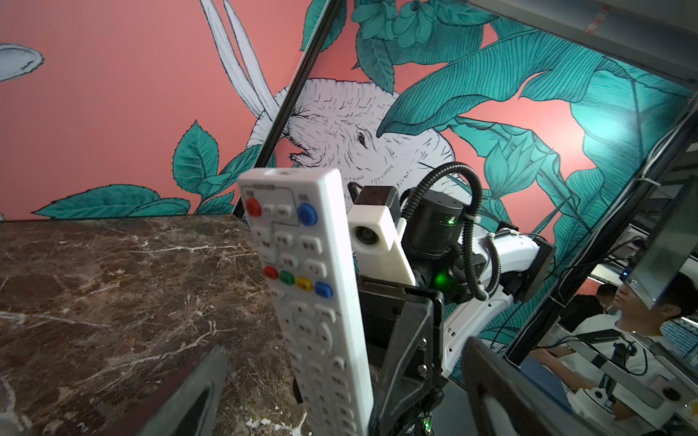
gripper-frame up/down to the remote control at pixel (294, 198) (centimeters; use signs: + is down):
-5.0
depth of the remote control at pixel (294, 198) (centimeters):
9.3
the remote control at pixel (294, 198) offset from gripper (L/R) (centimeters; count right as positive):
-1.7
